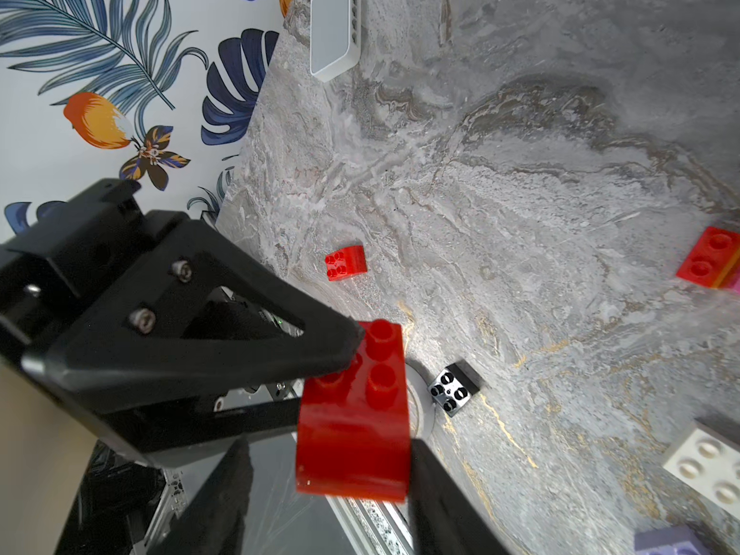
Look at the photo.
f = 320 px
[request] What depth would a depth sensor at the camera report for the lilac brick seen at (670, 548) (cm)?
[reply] 19.8 centimetres
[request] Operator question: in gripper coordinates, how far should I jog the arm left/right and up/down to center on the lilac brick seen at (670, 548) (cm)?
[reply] right: 21.0 centimetres, down: 14.1 centimetres
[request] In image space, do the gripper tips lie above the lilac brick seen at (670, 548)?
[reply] yes
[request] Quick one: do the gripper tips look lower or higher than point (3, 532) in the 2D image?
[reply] higher
